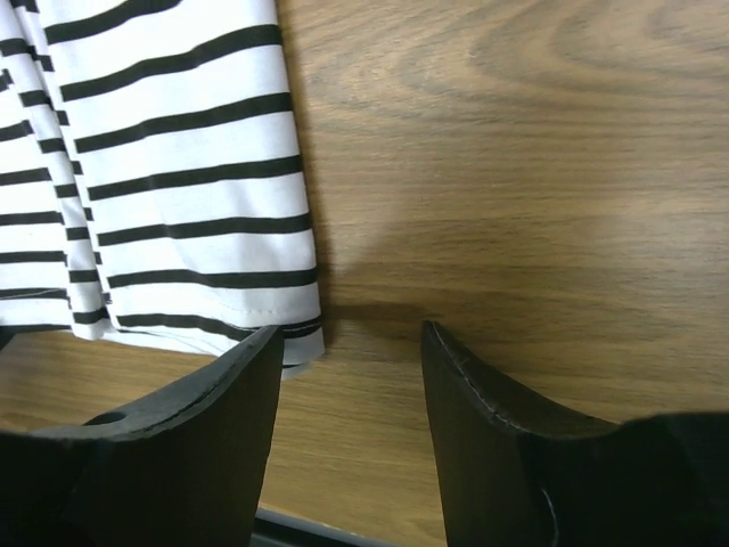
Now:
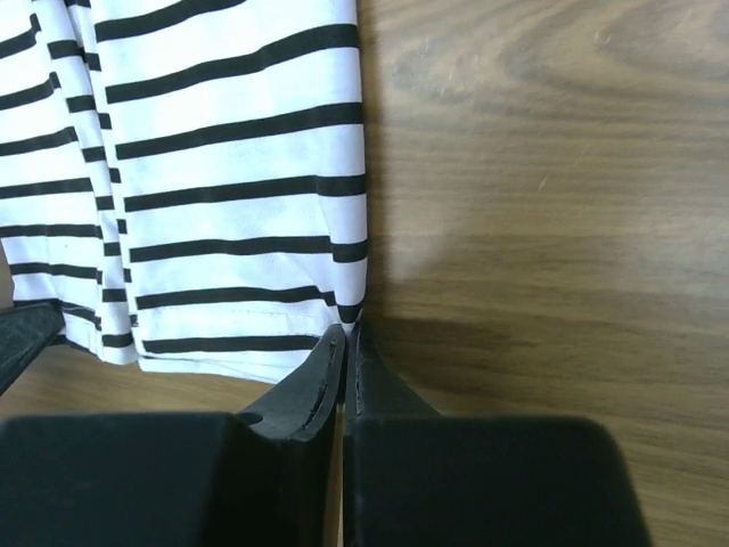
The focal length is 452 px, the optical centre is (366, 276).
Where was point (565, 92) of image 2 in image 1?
[448, 99]
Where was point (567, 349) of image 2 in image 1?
[469, 319]
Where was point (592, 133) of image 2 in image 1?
[472, 133]
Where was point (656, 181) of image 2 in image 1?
[524, 173]
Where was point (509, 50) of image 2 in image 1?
[401, 64]
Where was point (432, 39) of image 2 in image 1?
[338, 54]
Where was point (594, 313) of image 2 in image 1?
[487, 288]
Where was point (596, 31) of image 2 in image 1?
[467, 48]
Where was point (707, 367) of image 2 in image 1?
[578, 329]
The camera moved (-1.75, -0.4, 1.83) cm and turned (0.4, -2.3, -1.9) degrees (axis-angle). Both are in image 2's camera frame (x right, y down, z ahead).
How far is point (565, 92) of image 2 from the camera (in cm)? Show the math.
Same point in image 1: (448, 99)
Lens distortion: small
Without the rotation = (448, 99) rotated by (-0.4, 2.3, 1.9) degrees = (472, 104)
Disparity in x = 472 - 565 = -93 px
Pixels from centre = 472 - 366 = 106 px
Depth = (focal length · move right - pixels from centre · move ahead) / disparity = (452 · (-1.75) - 106 · 1.83) / (-93) = (-791 - 193.98) / (-93) = -984.98 / (-93) = 10.6 cm
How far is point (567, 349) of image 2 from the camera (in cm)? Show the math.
Same point in image 1: (469, 319)
Lens distortion: small
Without the rotation = (469, 319) rotated by (-0.4, 2.3, 1.9) degrees = (487, 326)
Disparity in x = 487 - 567 = -80 px
Pixels from centre = 487 - 366 = 121 px
Depth = (focal length · move right - pixels from centre · move ahead) / disparity = (452 · (-1.75) - 121 · 1.83) / (-80) = (-791 - 221.43) / (-80) = -1012.43 / (-80) = 12.7 cm
